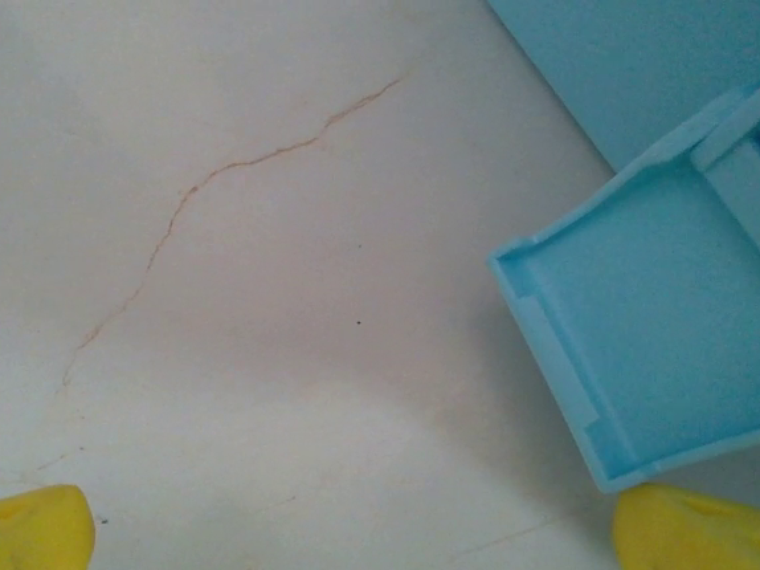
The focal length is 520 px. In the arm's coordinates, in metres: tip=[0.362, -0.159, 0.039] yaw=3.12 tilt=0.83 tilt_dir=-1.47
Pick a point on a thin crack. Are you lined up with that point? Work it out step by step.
Thin crack: at (178, 211)
Spot straight below the gripper: (362, 513)
Gap right in the picture ~ -0.051 m
Gap up in the picture ~ 0.081 m
Picture right, in the arm's axes = (cos(yaw), sin(yaw)) = (cos(3.12), sin(3.12)) = (-1.000, 0.022)
Picture up, in the arm's axes = (-sin(yaw), cos(yaw)) = (-0.022, -1.000)
Move = gap right * picture right + gap up * picture up = -0.051 * (-1.000, 0.022) + 0.081 * (-0.022, -1.000) = (0.049, -0.082) m
Target = tip + move = (0.362, -0.159) + (0.049, -0.082) = (0.411, -0.241) m
Length of the move = sqrt(0.049**2 + (-0.082)**2) = 0.096 m
Lined up (within 0.02 m)? 0.096 >= 0.02, so no
